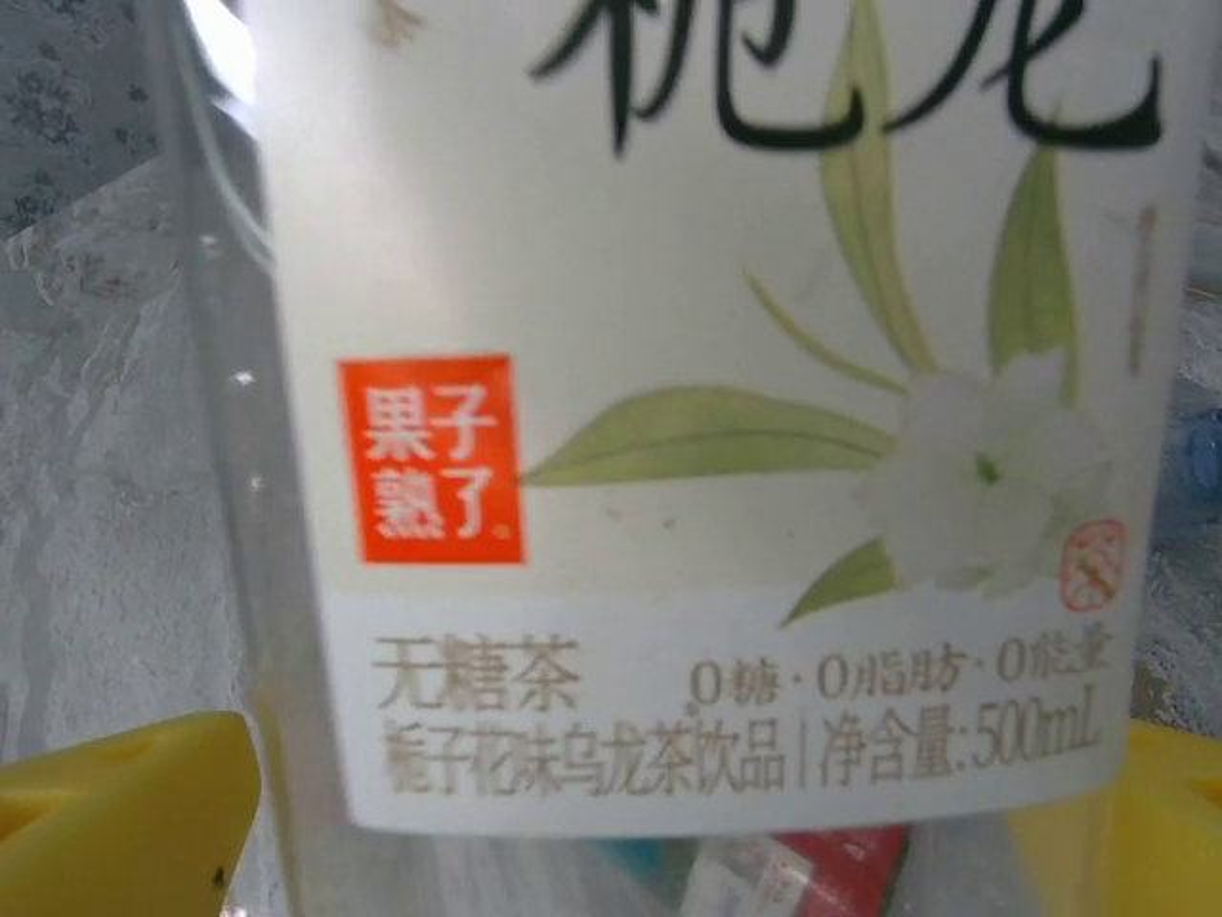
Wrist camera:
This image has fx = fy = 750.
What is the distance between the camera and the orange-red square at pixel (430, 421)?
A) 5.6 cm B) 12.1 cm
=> A
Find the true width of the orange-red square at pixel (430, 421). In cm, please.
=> 1.3 cm
